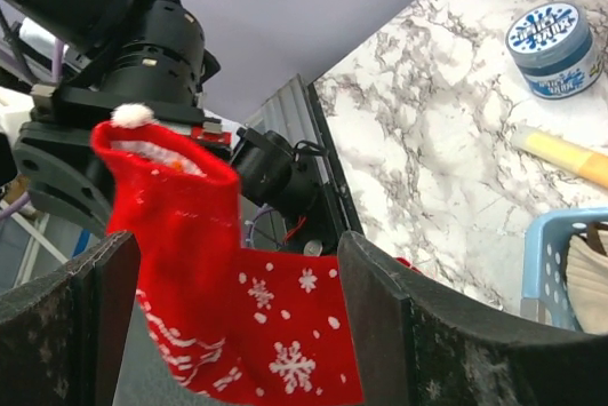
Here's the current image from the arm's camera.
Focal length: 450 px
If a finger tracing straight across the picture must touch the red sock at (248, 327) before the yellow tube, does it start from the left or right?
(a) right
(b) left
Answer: b
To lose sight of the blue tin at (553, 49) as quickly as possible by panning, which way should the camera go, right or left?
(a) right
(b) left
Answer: b
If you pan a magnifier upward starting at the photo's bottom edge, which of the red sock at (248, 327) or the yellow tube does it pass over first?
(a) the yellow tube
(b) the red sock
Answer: b
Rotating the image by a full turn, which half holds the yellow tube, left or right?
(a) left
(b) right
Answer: b
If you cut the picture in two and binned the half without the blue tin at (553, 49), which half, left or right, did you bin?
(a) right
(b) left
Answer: b
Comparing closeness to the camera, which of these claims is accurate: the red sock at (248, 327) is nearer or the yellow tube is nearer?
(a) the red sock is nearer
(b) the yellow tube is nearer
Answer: a
